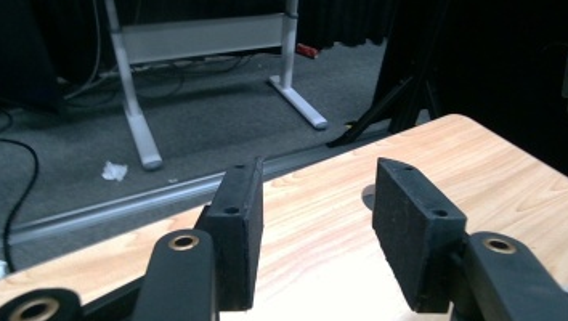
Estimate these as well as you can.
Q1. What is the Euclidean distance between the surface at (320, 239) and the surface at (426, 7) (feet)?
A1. 4.0

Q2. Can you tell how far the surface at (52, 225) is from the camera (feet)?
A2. 3.5

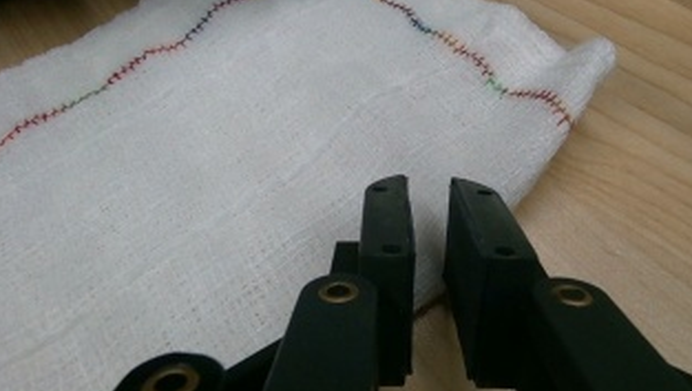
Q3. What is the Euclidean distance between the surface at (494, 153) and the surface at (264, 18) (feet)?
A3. 0.3

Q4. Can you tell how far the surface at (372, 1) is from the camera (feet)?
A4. 0.5

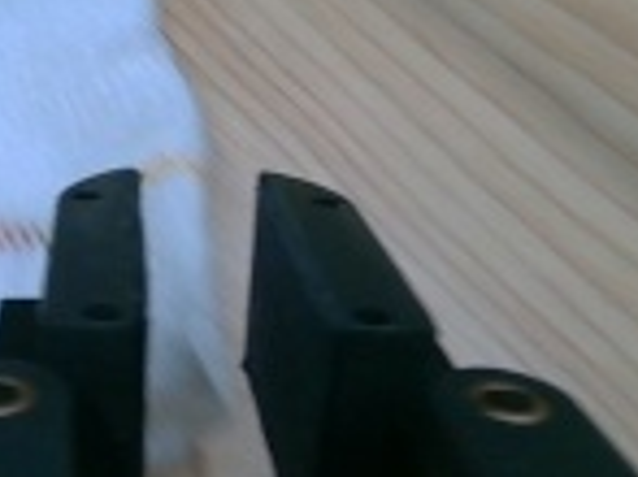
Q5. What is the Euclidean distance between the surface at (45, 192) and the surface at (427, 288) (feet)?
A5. 0.2

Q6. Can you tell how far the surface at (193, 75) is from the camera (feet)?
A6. 0.6

